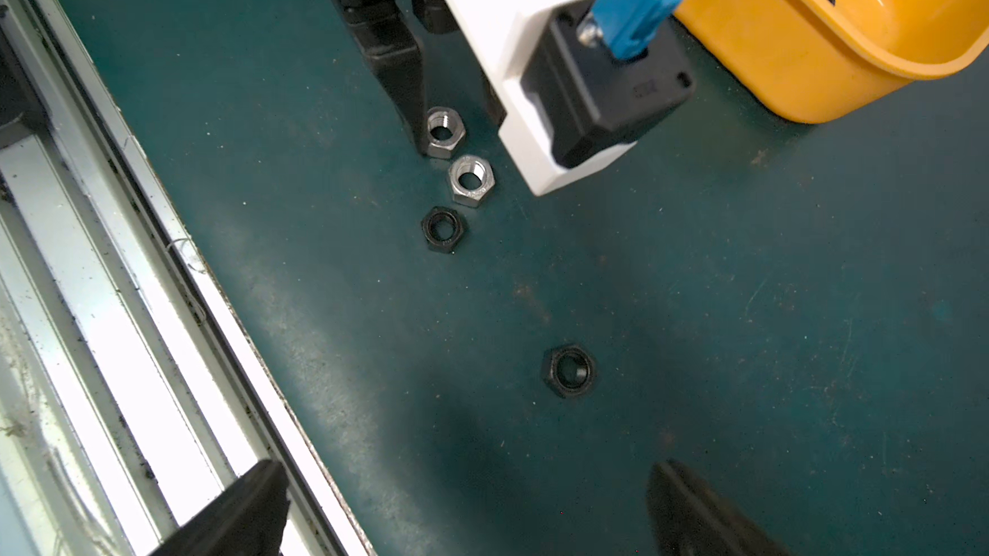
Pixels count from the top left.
Would the gripper still be short of the black nut at [568, 371] after advancing 5 cm in the direction it points? Answer in JSON.
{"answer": true}
my fingertips and the shallow yellow box at [818, 58], less than 10 cm apart? Answer in JSON.
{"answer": false}
Before approaching the silver nut at [474, 166], how far must I move horizontally and vertically to be lined up, in centimetres? A rough figure will do. Answer in JSON. Count right and down as positive.
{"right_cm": 1, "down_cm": -4}
How far is the silver nut at [474, 166] in front of your fingers, counting only the gripper's forward direction, in centimetres? A rough figure will do. Answer in JSON.
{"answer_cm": 16}
